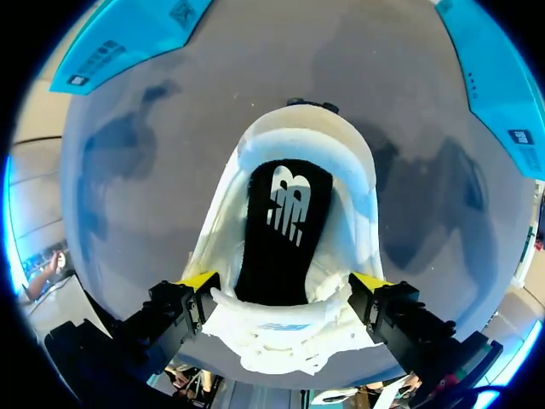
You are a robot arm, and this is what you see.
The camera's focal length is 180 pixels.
1. Of the two, the point at (x=368, y=128) and the point at (x=191, y=270), which one is farther back?
a. the point at (x=191, y=270)
b. the point at (x=368, y=128)
b. the point at (x=368, y=128)
2. At what distance from the camera does the black insole at (x=285, y=230) appear?
a. 1.9 centimeters
b. 3.6 centimeters
c. 13.3 centimeters
d. 6.9 centimeters
c. 13.3 centimeters
3. Taking depth into account, what's the distance between the black insole at (x=285, y=230) and the point at (x=381, y=118)?
a. 14.4 centimeters
b. 68.2 centimeters
c. 31.3 centimeters
a. 14.4 centimeters
4. Depth order question: does the point at (x=176, y=200) come after the point at (x=306, y=278) going away from the camera?
a. Yes
b. No
a. Yes
